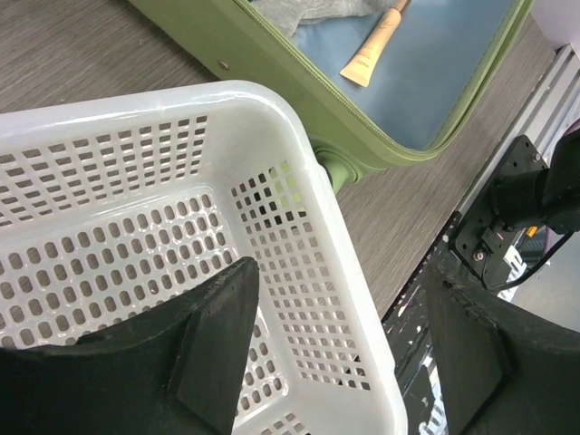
- Would you say the white basket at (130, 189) is left or right of the gripper?
- For the white basket, it's left.
- Along the gripper's axis, how far is the white basket ahead of the jaws (centimetres)?
- About 10.6 cm, forward only.
